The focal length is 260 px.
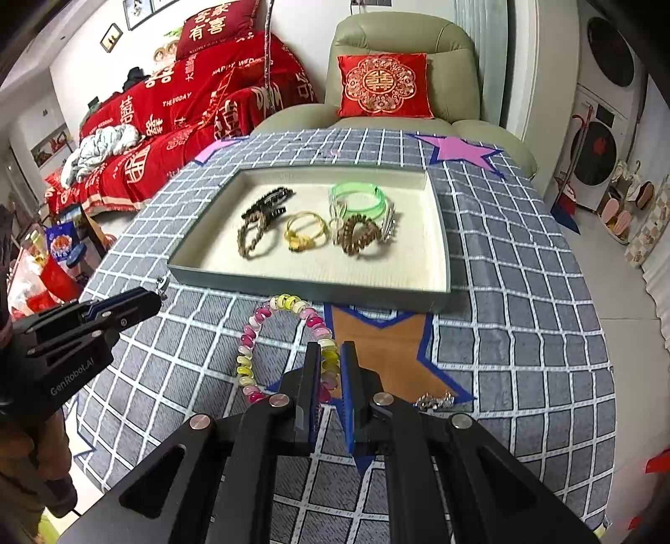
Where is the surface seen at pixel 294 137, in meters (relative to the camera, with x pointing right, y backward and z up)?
(-0.078, -0.527, 0.346)

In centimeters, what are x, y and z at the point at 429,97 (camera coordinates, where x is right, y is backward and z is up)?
(45.9, -86.6, 85.1)

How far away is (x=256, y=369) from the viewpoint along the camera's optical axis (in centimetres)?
21.0

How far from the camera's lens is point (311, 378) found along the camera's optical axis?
0.285 ft

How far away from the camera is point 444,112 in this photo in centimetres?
89.8

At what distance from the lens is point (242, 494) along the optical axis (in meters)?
0.038

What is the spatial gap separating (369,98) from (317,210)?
0.904 metres

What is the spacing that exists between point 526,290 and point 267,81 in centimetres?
115.9

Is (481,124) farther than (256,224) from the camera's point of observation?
Yes

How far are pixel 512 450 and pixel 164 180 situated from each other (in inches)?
64.59

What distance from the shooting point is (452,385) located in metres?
0.183

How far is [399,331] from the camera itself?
0.716 ft

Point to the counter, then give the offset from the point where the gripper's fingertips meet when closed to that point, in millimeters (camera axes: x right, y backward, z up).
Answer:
(523, 292), offset (215, -96, 29)

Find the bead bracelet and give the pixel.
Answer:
(251, 331)

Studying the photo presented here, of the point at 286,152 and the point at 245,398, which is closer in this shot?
the point at 245,398

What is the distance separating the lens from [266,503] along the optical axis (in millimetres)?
39

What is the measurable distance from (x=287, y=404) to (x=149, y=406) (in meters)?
0.217

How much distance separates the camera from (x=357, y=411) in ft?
0.228
